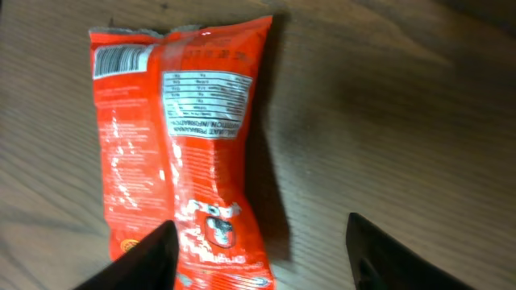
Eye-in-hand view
Assuming the camera doesn't move, which way should the red bag near 174,80 be pushed sideways so it sits in the horizontal centre of the image?
[A] left
[B] right
[B] right
Straight-line check: does the white barcode label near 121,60 lie within 8 cm of the fingertips?
[A] No
[B] Yes
[A] No
Does the gripper overshoot the red bag near 174,80 with its fingertips when it advances 2.2 cm in its pointing direction?
[A] No
[B] Yes
[A] No
